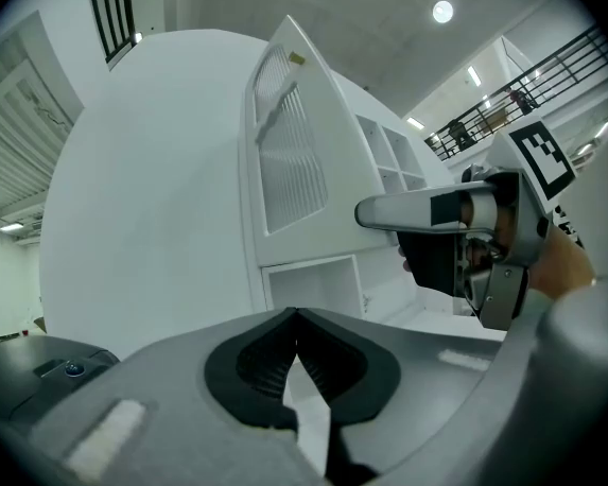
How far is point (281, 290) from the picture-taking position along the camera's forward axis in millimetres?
599

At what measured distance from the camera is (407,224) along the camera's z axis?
0.324 feet

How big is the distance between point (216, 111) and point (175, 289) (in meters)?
0.842

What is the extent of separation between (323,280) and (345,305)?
0.149 meters

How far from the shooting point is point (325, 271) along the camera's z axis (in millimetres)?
626

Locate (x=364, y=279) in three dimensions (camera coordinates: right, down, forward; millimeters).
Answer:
(304, 186, 781)

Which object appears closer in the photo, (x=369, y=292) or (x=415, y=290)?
(x=369, y=292)

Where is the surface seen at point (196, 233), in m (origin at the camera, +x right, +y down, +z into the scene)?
(-0.391, -0.029, 0.512)

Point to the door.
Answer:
(288, 163)

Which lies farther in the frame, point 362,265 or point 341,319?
point 362,265

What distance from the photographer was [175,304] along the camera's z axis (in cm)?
45.1

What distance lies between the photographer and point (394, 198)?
10.4 centimetres

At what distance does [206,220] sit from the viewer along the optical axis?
531 mm

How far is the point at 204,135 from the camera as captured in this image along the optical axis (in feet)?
1.824

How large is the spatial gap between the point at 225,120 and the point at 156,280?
30.57 inches

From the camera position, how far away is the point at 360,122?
679 millimetres

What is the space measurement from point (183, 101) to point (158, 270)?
86.2 cm

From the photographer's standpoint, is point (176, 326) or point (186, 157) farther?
point (186, 157)
